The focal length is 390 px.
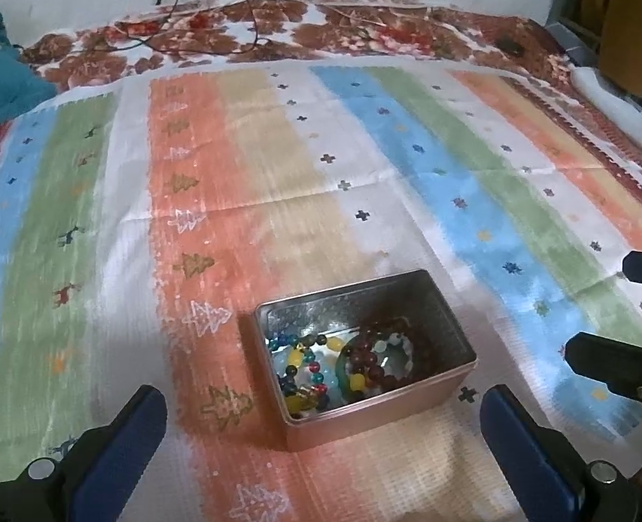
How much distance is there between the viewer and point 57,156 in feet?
1.575

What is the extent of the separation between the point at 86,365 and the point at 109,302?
68 millimetres

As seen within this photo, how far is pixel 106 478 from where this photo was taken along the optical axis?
68 mm

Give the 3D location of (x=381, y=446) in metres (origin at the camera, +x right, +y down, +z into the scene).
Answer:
(0.046, 0.140, 0.269)

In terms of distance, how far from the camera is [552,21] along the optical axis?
1095 mm

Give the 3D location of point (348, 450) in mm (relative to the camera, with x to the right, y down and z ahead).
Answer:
(21, 141, 266)

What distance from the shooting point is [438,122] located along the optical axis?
62.9 centimetres

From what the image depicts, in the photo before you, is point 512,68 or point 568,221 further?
point 512,68

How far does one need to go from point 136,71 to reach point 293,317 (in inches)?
26.92

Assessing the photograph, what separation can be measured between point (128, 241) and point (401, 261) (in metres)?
0.289

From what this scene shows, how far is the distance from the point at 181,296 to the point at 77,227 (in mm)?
177

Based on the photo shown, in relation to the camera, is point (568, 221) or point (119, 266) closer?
point (119, 266)

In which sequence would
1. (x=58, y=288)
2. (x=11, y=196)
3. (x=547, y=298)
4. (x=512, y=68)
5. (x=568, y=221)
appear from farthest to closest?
(x=512, y=68) → (x=568, y=221) → (x=11, y=196) → (x=547, y=298) → (x=58, y=288)

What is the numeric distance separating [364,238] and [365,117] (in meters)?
0.281

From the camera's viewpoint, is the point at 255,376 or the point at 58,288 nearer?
the point at 255,376

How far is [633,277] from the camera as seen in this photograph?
6.91 inches

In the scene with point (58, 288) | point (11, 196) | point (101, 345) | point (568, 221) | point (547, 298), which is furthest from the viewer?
point (568, 221)

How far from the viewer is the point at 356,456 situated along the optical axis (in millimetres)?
263

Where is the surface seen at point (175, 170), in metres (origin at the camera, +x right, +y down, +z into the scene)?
(-0.186, -0.118, 0.468)

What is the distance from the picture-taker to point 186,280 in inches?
13.93

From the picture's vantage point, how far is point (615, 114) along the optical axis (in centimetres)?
82.6

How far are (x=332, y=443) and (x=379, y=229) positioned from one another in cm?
24.1

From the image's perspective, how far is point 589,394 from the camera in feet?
0.977
